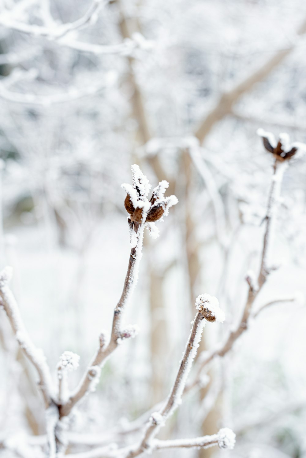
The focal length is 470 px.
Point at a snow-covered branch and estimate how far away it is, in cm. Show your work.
Pixel: (136, 235)
Edges: (67, 415), (162, 182)
Span in pixels = √((162 − 67)² + (415 − 182)²) = 252 px
Physical span ≈ 13.8 cm
Depth = focal length × physical span ÷ span in pixels = 470 × 13.8 ÷ 252 = 25.7 cm
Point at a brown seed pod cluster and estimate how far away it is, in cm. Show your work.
Pixel: (138, 211)
Edges: (125, 208), (163, 213)
Span in pixels = √((163 − 125)² + (213 − 208)²) = 38 px
Physical span ≈ 2.0 cm
Depth = focal length × physical span ÷ span in pixels = 470 × 2.0 ÷ 38 = 24.7 cm
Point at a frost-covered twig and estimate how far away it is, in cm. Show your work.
Pixel: (265, 251)
Edges: (188, 390), (285, 135)
Span in pixels = √((285 − 188)² + (390 − 135)²) = 273 px
Physical span ≈ 20.8 cm
Depth = focal length × physical span ÷ span in pixels = 470 × 20.8 ÷ 273 = 35.8 cm
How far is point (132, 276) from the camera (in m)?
0.27
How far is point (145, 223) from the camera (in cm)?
25.2
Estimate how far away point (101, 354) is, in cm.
31.8
